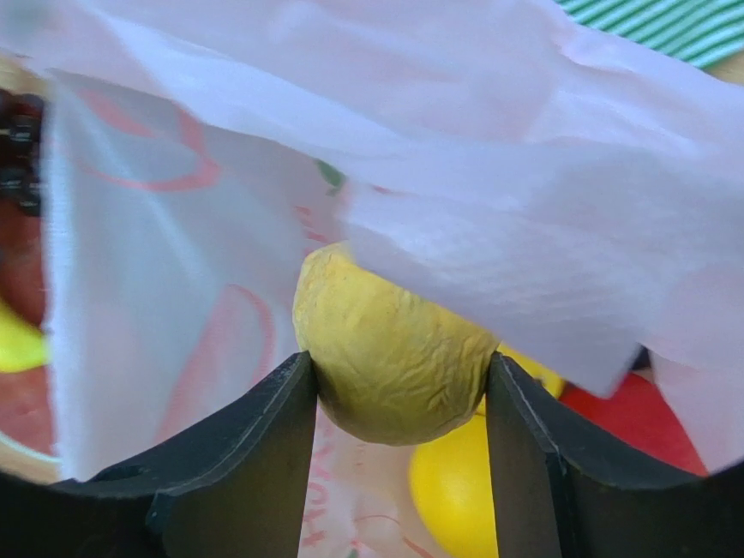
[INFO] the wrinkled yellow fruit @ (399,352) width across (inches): 2.1
